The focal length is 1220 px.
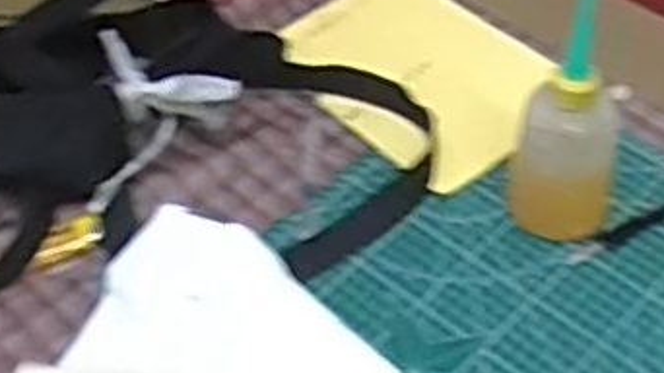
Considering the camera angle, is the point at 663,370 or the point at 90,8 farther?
the point at 90,8

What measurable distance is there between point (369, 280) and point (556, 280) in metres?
0.116

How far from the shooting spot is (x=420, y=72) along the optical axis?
891mm

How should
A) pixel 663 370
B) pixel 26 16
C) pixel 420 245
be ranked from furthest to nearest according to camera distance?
1. pixel 26 16
2. pixel 420 245
3. pixel 663 370

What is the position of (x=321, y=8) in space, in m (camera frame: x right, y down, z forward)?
(-0.009, -0.141, 0.965)

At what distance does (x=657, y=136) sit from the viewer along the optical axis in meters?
0.844

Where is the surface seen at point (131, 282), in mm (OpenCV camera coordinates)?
(-124, 59, 759)

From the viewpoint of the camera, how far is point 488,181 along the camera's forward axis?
819 mm

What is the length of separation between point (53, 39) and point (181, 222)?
0.180 meters

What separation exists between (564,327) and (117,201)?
0.300m

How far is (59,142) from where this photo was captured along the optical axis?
0.853 m

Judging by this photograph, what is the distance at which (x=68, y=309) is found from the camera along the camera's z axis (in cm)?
77.3

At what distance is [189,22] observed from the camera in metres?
0.865

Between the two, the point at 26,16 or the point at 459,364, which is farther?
the point at 26,16

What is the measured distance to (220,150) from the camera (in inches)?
33.85

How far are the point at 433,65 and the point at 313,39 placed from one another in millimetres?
96

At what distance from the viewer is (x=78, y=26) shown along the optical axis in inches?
34.34

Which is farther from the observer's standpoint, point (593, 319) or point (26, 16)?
point (26, 16)

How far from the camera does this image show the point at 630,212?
2.620ft

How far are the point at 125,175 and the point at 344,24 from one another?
224mm

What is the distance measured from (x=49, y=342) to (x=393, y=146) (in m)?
0.267

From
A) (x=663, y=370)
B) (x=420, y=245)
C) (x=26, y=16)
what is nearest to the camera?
(x=663, y=370)

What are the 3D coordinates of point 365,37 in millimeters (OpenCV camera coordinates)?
(26, -114, 931)
